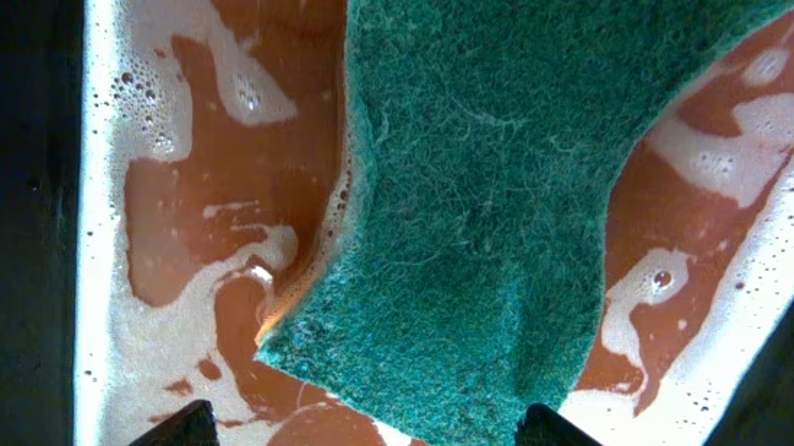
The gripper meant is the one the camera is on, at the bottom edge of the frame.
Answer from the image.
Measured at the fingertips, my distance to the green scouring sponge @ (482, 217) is 48 mm.
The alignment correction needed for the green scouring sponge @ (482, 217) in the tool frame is 23 mm to the right and 40 mm up.
